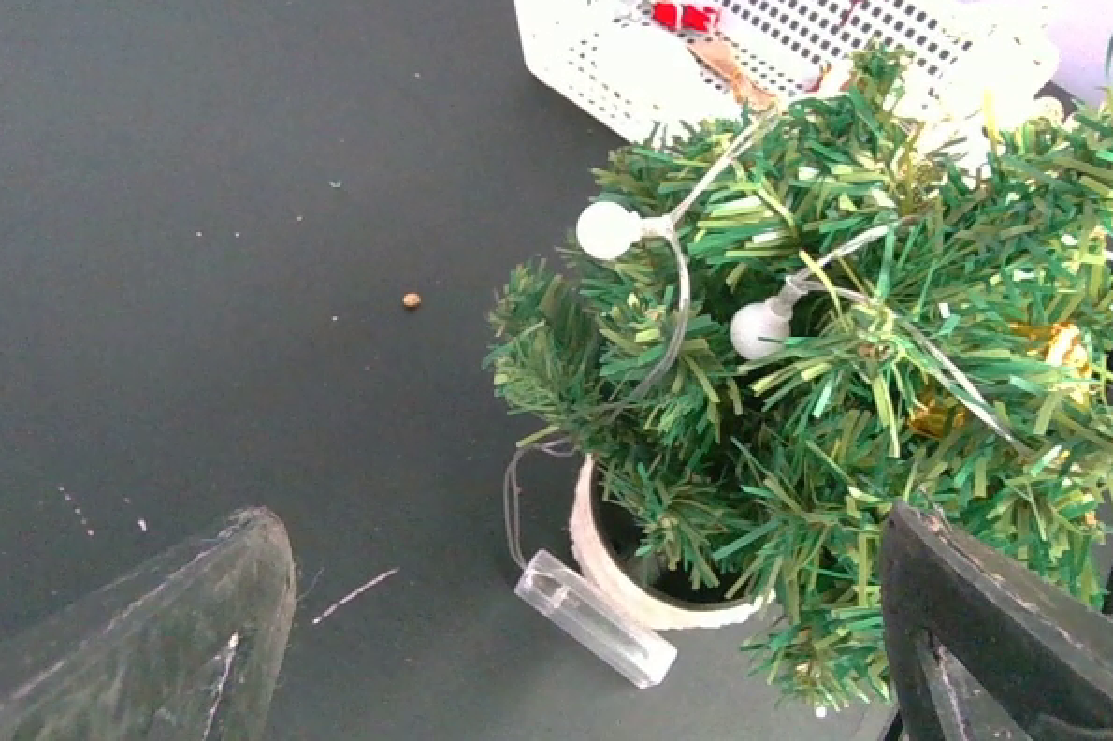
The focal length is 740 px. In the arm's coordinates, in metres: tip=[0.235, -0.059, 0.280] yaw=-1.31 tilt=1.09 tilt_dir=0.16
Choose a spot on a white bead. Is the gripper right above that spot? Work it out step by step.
White bead: pixel (607, 227)
Where the gripper would land: below the image
Gap right in the image ≈ 0.013 m
Gap up in the image ≈ 0.100 m
Image right, in the arm's axes = (cos(yaw), sin(yaw)) = (cos(-1.31), sin(-1.31)) = (0.258, -0.966)
Image up, in the arm's axes = (-sin(yaw), cos(yaw)) = (0.966, 0.258)
Move = gap right × image right + gap up × image up = 0.013 × (0.258, -0.966) + 0.100 × (0.966, 0.258) = (0.100, 0.013) m
Goal = tip + move = (0.235, -0.059) + (0.100, 0.013) = (0.335, -0.046) m
Length of the move = √(0.100² + 0.013²) = 0.101 m
Lined up (within 0.02 m)? 0.101 ≥ 0.02, so no
